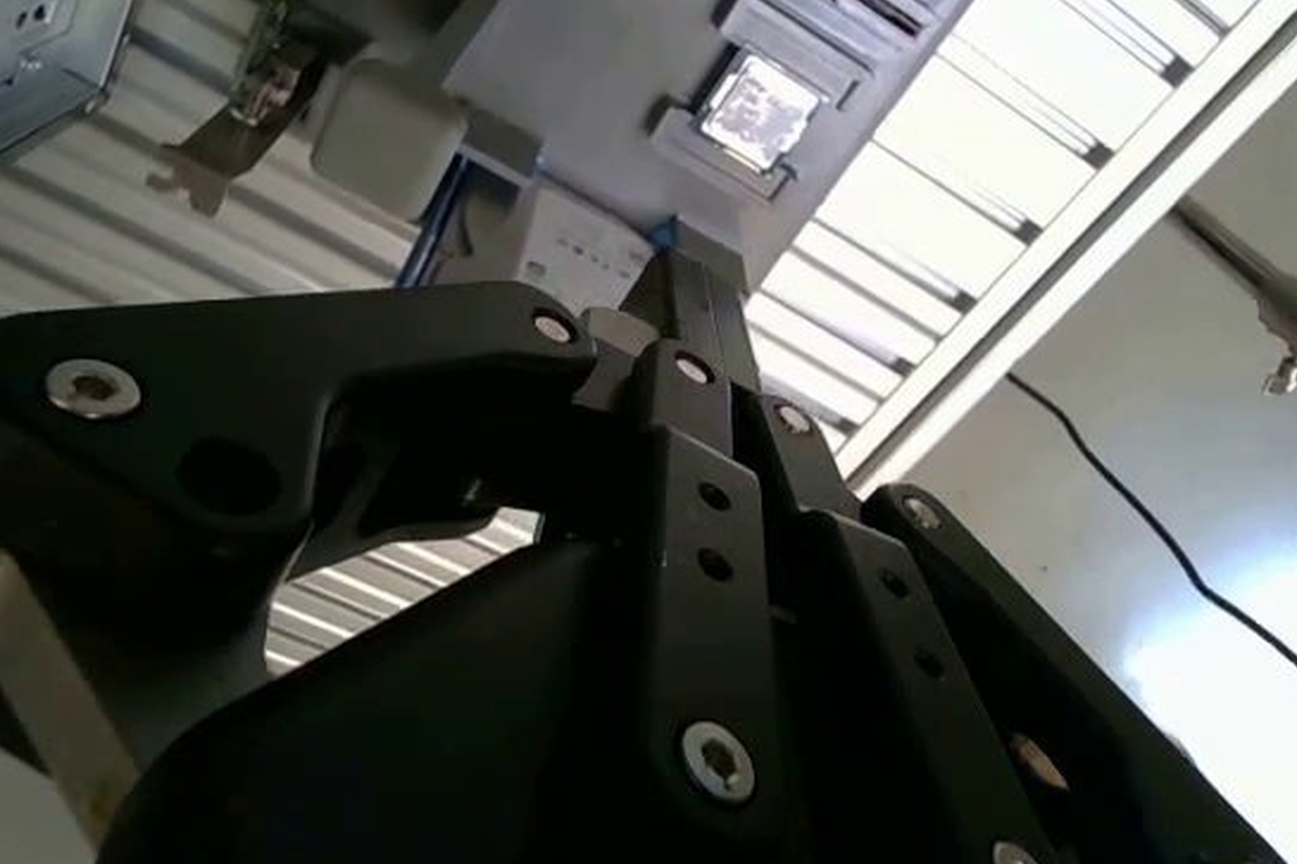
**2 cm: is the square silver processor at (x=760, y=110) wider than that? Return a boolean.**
true

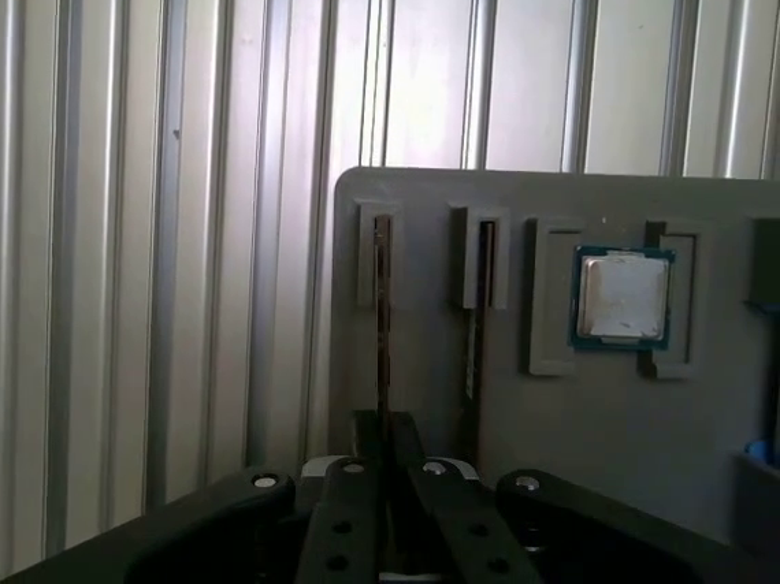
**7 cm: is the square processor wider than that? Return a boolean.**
false

